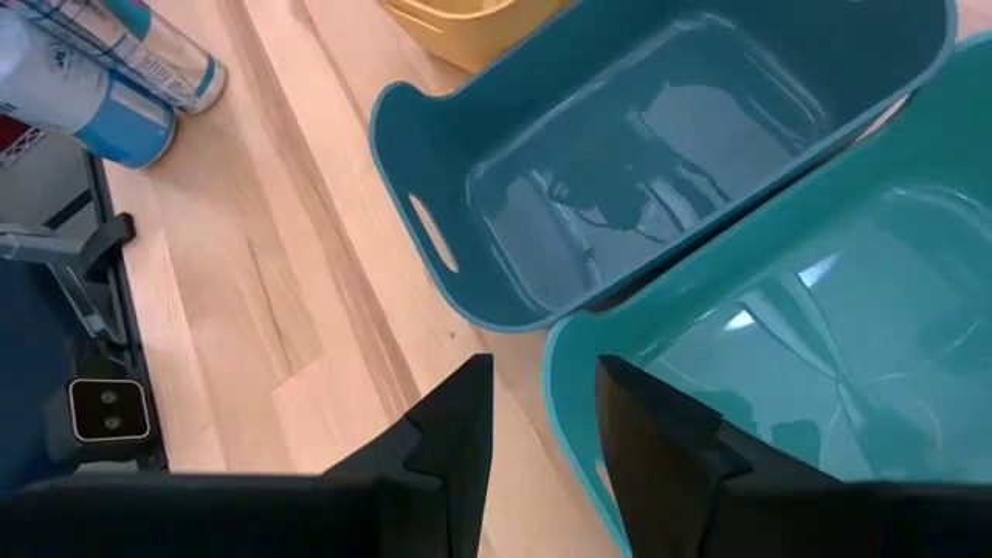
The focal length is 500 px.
1. hey, is the gripper to the right of the teal tray at column 814, row 324 right now? Return a boolean.
False
2. From the camera's view, to reach the blue-marked can at column 64, row 93, which way must the darker teal bin at column 662, row 107 travel horizontally?
Left.
3. Relative to the blue-marked can at column 64, row 93, is the teal tray at column 814, row 324 closer to or farther from the camera?
Closer.
